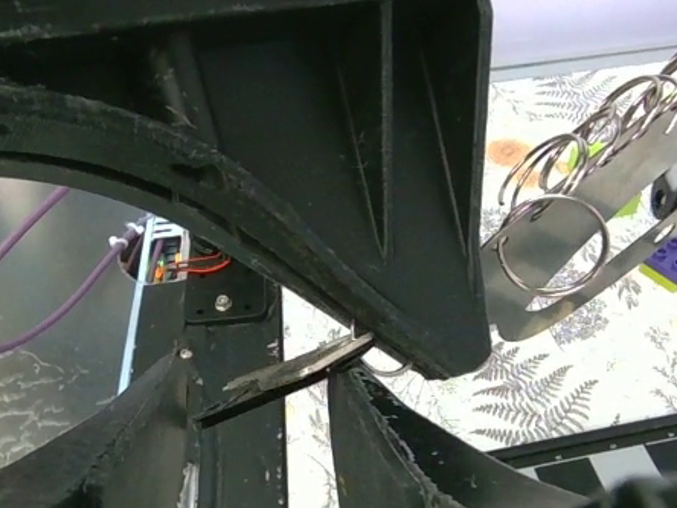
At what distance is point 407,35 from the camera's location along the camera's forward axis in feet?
0.440

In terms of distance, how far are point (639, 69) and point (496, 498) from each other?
2.524 feet

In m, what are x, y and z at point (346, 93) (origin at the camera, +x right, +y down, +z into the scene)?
(0.001, -0.030, 0.126)

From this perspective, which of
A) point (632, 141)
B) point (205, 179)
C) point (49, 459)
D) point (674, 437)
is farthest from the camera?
point (674, 437)

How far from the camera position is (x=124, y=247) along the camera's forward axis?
0.608m

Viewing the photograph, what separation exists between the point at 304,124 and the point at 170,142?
0.106 feet

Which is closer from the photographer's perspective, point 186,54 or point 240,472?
point 186,54

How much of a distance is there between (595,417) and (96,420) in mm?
436

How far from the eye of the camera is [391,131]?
124 millimetres

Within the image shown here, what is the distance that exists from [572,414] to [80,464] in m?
0.446

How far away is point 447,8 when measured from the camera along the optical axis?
12.9 centimetres

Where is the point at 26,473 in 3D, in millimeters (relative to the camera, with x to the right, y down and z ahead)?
(-38, 27, 76)

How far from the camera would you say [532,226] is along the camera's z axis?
0.517ft

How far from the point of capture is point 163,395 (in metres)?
0.111

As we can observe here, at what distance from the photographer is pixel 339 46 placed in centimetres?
12.4

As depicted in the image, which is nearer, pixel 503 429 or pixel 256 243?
pixel 256 243

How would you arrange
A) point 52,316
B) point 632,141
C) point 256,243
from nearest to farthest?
point 256,243 < point 632,141 < point 52,316

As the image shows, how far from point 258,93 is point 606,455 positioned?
39.4cm

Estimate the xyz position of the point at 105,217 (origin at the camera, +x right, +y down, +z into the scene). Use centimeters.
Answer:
(-23.3, -3.7, 64.0)

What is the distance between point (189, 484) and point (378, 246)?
36.7 cm

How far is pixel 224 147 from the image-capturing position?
111 mm

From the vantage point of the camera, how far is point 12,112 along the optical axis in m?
0.081

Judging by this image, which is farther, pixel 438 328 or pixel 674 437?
pixel 674 437
